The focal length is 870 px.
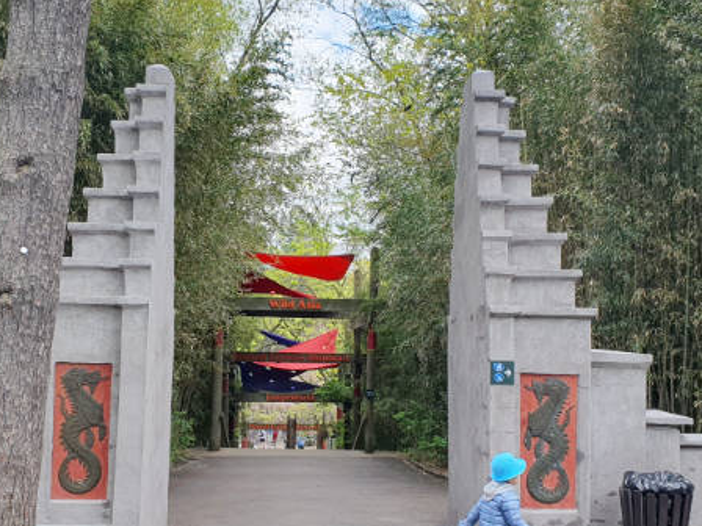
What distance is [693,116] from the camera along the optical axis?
10058 mm

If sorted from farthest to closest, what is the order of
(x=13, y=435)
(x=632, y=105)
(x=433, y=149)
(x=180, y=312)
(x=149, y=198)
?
(x=433, y=149), (x=180, y=312), (x=632, y=105), (x=149, y=198), (x=13, y=435)

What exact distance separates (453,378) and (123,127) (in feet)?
14.1

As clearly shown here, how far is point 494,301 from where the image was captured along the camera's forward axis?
7.92 m

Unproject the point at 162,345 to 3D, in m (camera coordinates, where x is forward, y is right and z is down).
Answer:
(8.43, -1.84, 0.80)

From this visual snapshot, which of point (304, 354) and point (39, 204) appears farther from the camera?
point (304, 354)

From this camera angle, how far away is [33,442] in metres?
4.98

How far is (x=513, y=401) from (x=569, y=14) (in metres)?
7.66

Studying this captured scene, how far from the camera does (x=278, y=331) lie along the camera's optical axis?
35465 millimetres

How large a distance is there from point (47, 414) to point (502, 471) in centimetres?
395

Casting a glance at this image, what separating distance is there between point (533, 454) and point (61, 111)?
16.2 ft

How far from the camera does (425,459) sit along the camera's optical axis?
16.6 metres

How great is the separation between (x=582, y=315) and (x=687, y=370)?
8.66 feet

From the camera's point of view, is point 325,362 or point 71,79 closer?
point 71,79

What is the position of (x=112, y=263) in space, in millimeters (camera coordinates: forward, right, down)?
(7833, -2161, 8)

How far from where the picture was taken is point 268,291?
18915 millimetres

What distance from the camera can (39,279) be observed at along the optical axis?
5.10 meters

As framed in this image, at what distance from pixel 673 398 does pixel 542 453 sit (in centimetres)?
309

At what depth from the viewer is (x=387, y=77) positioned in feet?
65.4

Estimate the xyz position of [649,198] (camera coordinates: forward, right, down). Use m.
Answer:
(10.29, 3.47, -0.75)

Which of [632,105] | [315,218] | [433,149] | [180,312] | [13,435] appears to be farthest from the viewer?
[315,218]

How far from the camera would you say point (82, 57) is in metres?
5.53
